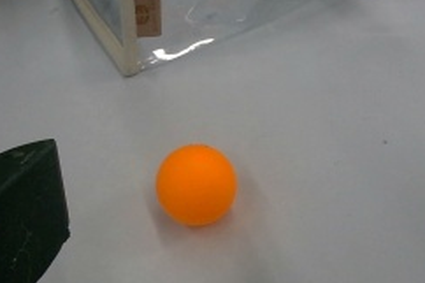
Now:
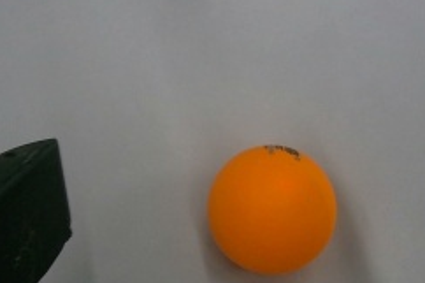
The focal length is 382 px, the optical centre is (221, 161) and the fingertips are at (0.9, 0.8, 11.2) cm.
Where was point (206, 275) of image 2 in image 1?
[160, 245]
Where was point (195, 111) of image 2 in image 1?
[146, 151]
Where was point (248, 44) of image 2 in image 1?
[180, 111]
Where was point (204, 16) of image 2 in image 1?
[151, 98]
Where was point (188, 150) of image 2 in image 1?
[144, 173]
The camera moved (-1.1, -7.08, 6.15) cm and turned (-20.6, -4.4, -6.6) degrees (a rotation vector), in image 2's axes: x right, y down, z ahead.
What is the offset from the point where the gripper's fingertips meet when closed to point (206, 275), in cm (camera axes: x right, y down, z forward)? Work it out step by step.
Match in image 1: (160, 245)
Lens distortion: small
Corrected for the turn = (160, 245) rotated by (20.6, 4.4, 6.6) degrees = (189, 100)
Shift in y = 100 - 275 = -175 px
Pixels from centre = 100 - 161 = -61 px
Depth = (focal length · move down - pixels from centre · move ahead) / shift = (382 · (-7.08) - (-61) · 6.15) / (-175) = (-2704.56 - (-375.15)) / (-175) = -2329.41 / (-175) = 13.3 cm
Right of the camera = (x - centre x) · depth / focal length = (206 - 221) · 13.3 / 382 = -0.5 cm
Down from the camera = (y - centre y) · depth / focal length = (275 - 161) · 13.3 / 382 = 4.0 cm
Offset = (right, down, depth) - fingertips = (-0.5, 4.0, 13.3) - (0.9, 0.8, 11.2) = (-1.4, 3.2, 2.1) cm
Would closing now pinch that exact spot? no
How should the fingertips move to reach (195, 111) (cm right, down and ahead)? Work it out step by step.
Match in image 1: (146, 151)
Lens distortion: small
Corrected for the turn = (146, 151) rotated by (20.6, 4.4, 6.6) degrees = (182, -1)
Shift in y = -1 - 111 = -112 px
Pixels from centre = -1 - 161 = -162 px
Depth = (focal length · move down - pixels from centre · move ahead) / shift = (382 · (-7.08) - (-162) · 6.15) / (-112) = (-2704.56 - (-996.3)) / (-112) = -1708.26 / (-112) = 15.3 cm
Right of the camera = (x - centre x) · depth / focal length = (195 - 221) · 15.3 / 382 = -1.0 cm
Down from the camera = (y - centre y) · depth / focal length = (111 - 161) · 15.3 / 382 = -2.0 cm
Offset = (right, down, depth) - fingertips = (-1.0, -2.0, 15.3) - (0.9, 0.8, 11.2) = (-1.9, -2.8, 4.1) cm
Would closing now pinch that exact spot? no
